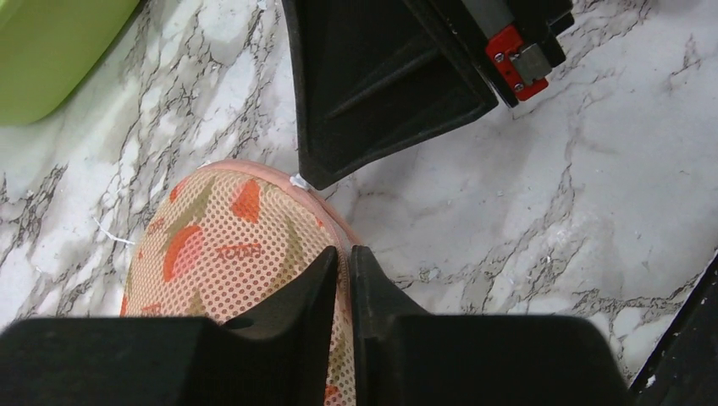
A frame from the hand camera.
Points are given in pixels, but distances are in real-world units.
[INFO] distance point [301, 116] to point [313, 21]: 3 centimeters.
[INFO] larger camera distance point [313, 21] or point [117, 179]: Point [117, 179].
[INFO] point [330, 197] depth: 23 centimeters.
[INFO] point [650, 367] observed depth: 18 centimeters.
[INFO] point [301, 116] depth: 13 centimeters.
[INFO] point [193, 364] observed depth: 3 centimeters.
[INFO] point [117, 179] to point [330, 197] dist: 16 centimeters.
